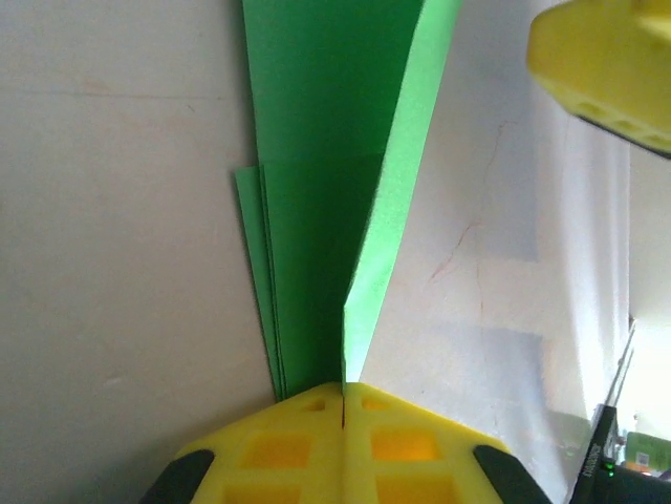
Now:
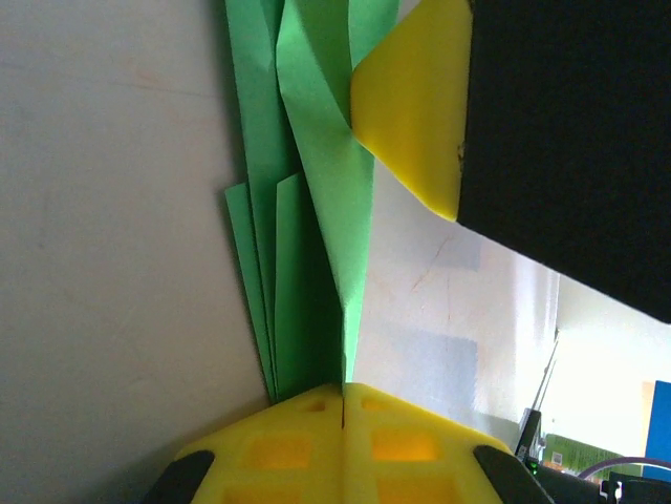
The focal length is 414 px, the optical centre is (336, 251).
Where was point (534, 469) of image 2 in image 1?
[610, 471]
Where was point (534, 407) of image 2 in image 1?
[608, 403]
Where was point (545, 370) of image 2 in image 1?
[620, 362]
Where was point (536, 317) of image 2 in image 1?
[600, 305]
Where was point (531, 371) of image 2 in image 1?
[600, 363]
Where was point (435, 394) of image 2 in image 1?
[474, 389]
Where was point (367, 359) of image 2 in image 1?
[382, 353]
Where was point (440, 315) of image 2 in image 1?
[471, 305]
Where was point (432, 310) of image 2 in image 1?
[460, 300]
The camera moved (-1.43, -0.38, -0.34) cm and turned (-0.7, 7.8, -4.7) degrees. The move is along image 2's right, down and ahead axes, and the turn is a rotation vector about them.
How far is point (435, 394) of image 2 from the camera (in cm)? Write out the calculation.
Same point in image 1: (474, 389)
Lens distortion: small
With the camera's turn undone = (474, 389) rotated by (0.7, -7.8, 4.7) degrees = (402, 387)
Parallax in x = 402 − 435 = -33 px
Pixels from centre = 402 − 336 = 66 px
Depth = (focal length × move right − pixels from centre × move ahead) ÷ parallax = (414 × (-1.43) − 66 × (-0.34)) ÷ (-33) = (-592.02 − (-22.44)) ÷ (-33) = -569.58 ÷ (-33) = 17.3 cm
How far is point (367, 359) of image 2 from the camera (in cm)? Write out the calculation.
Same point in image 1: (382, 353)
Lens distortion: small
With the camera's turn undone = (382, 353) rotated by (0.7, -7.8, 4.7) degrees = (317, 348)
Parallax in x = 317 − 367 = -50 px
Pixels from centre = 317 − 336 = -19 px
Depth = (focal length × move right − pixels from centre × move ahead) ÷ parallax = (414 × (-1.43) − (-19) × (-0.34)) ÷ (-50) = (-592.02 − 6.46) ÷ (-50) = -598.48 ÷ (-50) = 12.0 cm
